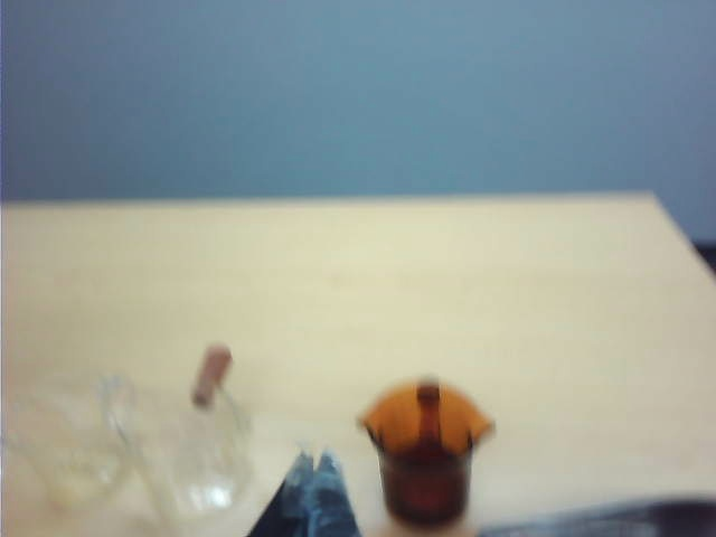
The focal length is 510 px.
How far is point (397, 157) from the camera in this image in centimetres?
181.5

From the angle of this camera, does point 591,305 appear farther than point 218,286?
No

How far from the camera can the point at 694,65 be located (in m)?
1.565

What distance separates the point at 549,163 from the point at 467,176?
0.286 meters

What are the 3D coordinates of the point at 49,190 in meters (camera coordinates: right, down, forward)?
(-1.223, -0.296, 1.988)

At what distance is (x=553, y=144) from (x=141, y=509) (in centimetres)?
174.2

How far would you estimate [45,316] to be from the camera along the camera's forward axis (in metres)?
0.489

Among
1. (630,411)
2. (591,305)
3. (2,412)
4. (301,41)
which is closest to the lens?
(630,411)

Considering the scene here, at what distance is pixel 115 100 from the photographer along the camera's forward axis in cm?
174.9

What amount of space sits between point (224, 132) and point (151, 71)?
0.291 m

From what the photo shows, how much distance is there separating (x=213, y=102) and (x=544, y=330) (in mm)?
1596

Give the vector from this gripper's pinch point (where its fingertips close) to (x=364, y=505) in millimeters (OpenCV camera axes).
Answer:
(9, 99, 196)

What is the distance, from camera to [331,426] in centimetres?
34.3

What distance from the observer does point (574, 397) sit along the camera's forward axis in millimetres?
350

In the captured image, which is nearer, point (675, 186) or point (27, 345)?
point (27, 345)

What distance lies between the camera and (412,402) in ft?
0.956

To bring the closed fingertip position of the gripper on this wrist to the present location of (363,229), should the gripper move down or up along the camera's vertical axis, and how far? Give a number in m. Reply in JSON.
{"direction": "up", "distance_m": 0.080}

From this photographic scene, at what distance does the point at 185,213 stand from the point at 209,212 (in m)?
0.033

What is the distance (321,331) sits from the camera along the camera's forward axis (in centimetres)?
43.3

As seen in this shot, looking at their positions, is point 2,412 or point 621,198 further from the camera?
point 621,198

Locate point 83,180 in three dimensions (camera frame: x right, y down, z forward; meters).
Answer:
(-1.067, -0.327, 1.942)

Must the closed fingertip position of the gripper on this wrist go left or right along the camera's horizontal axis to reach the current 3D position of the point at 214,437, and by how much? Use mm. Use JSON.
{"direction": "left", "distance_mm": 92}

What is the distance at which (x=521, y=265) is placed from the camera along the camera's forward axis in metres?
0.499

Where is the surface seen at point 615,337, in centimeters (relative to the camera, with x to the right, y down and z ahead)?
(19.7, 5.5, 40.0)

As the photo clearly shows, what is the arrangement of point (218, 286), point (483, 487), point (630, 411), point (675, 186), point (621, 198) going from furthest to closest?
point (675, 186)
point (621, 198)
point (218, 286)
point (630, 411)
point (483, 487)

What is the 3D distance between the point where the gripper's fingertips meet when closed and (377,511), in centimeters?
21.7

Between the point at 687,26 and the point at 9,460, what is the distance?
1.867m
